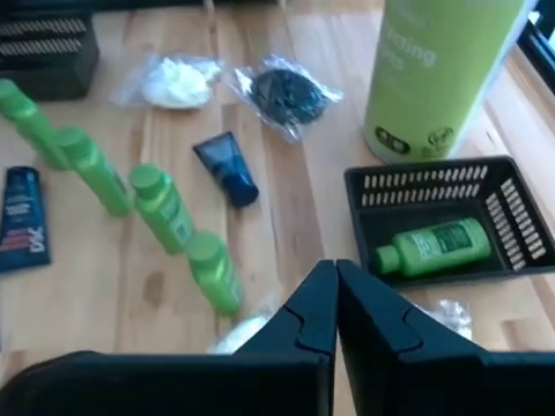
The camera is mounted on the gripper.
**Tell me which of point 106,218 and point 192,79 is more distant from the lens.**
Point 192,79.

**How far from the camera would you say point 113,203 is in cm?**
~35.8 centimeters.

**Tell me the distance from the viewpoint to point 361,155. (in cm)**
~39.9 centimeters.

**Ranking point 53,182 and point 540,282 by distance from the camera, which comes out farther?**
Point 53,182.

**I need the actual distance from point 192,79 to point 113,203, not the on-screen one. (in cm)**
~17.7 centimeters.

**At what distance from the camera does point 459,222 appear in cm?**
~31.8 centimeters.

